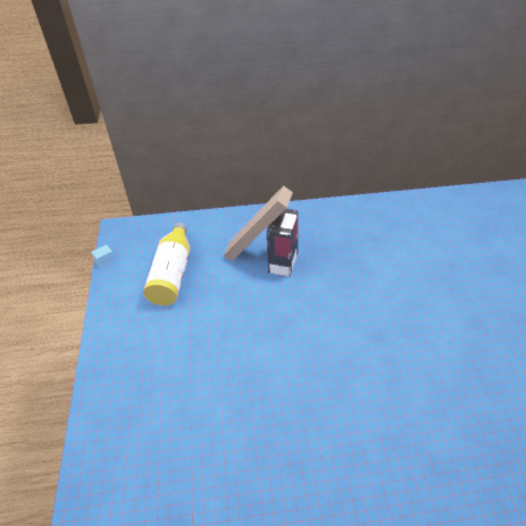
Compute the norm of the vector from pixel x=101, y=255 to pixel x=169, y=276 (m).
0.183
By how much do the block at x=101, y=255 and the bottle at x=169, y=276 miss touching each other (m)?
0.097
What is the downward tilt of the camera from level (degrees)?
47
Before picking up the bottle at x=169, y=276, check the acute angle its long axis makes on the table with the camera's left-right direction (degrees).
85
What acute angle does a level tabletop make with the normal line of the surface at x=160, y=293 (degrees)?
0
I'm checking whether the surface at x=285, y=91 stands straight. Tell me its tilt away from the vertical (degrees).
0
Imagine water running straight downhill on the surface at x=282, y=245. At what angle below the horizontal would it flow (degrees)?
90
